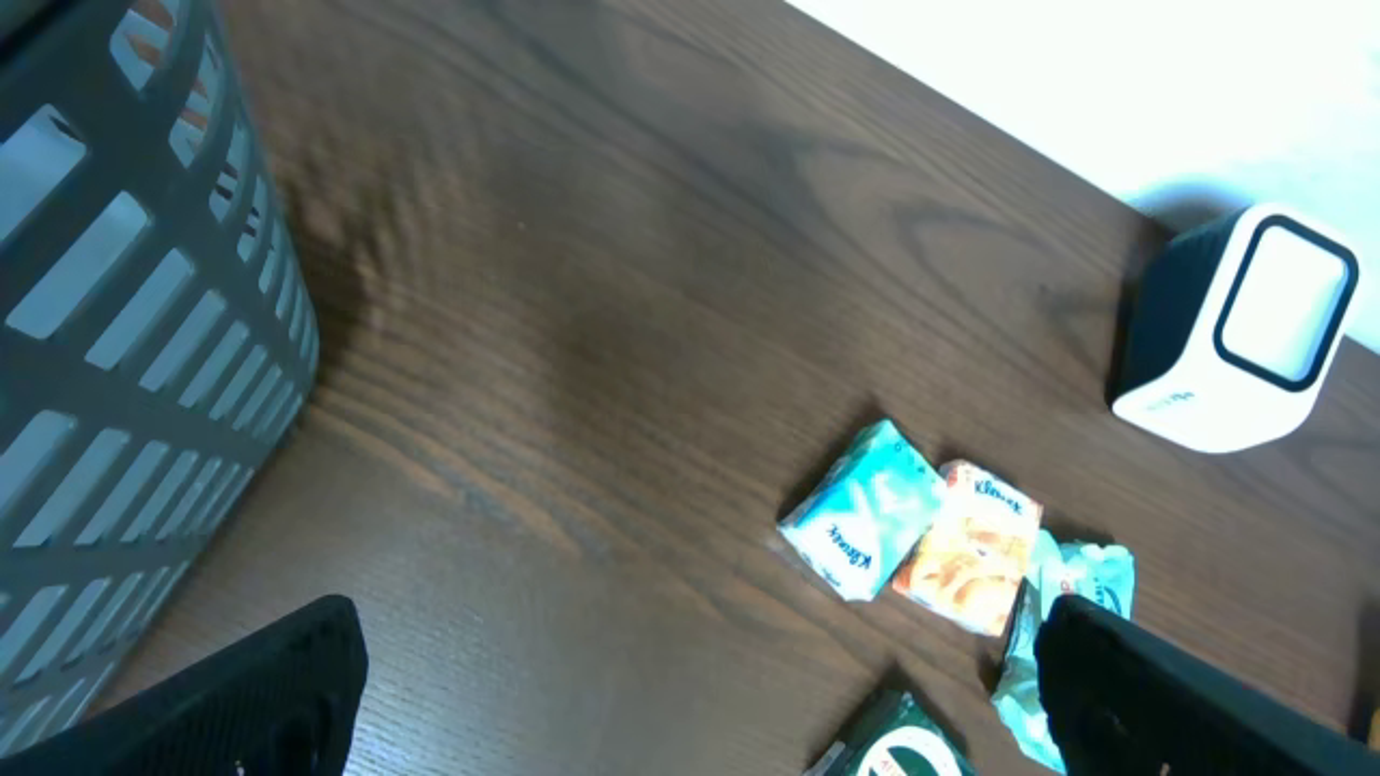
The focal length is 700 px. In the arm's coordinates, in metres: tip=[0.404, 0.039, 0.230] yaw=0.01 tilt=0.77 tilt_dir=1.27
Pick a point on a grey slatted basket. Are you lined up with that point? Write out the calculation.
Grey slatted basket: pixel (160, 343)
Going straight down, the gripper lands at: (541, 597)
Error right in the image ≈ -0.105 m
Error up in the image ≈ 0.061 m
Image right, in the arm's axes = (cos(yaw), sin(yaw)) = (cos(0.01), sin(0.01)) = (1.000, 0.010)
Image up, in the arm's axes = (-sin(yaw), cos(yaw)) = (-0.010, 1.000)
Move = error right × image right + error up × image up = -0.105 × (1.000, 0.010) + 0.061 × (-0.010, 1.000) = (-0.106, 0.060) m
Goal = tip + move = (0.404, 0.039) + (-0.106, 0.060) = (0.298, 0.099) m
Length of the move = √((-0.106)² + 0.060²) = 0.122 m
Lined up (within 0.02 m)? 0.122 ≥ 0.02, so no
